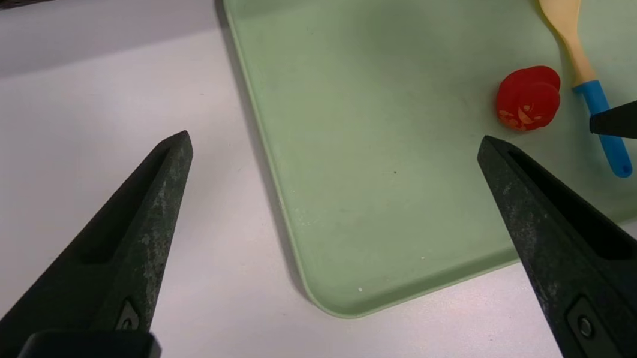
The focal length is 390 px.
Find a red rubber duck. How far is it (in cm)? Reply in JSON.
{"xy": [529, 88], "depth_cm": 27.4}
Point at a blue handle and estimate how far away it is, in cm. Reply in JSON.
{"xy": [591, 90], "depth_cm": 29.5}
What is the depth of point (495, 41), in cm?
30.7
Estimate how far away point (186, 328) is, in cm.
25.8
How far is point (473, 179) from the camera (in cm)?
29.1
